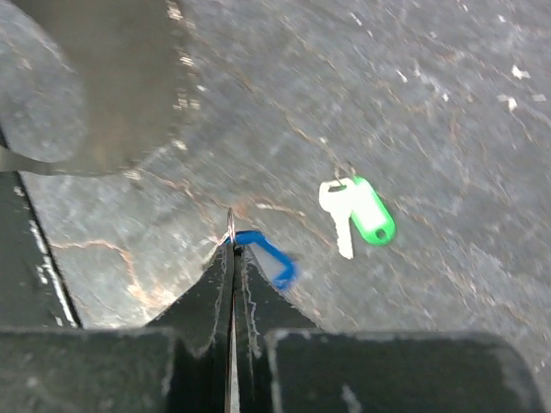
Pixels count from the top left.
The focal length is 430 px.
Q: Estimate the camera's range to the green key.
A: 27.8cm
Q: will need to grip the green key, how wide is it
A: 2.2cm
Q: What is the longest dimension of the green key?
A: 4.1cm
